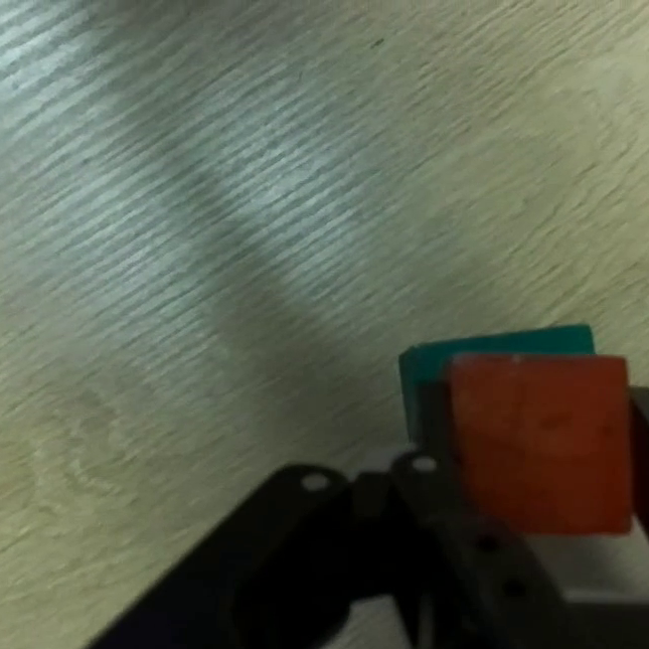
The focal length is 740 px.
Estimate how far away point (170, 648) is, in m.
0.088
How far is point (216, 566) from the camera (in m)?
0.102
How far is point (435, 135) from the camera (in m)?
0.260
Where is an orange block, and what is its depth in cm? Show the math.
Position in the image: (538, 403)
Opposite edges: (540, 356), (540, 533)
Apparent size = 533 - 356 = 177 px
Real size ≈ 3.7 cm
Depth = focal length * real size / apparent size = 740 * 3.7 / 177 = 15.5 cm
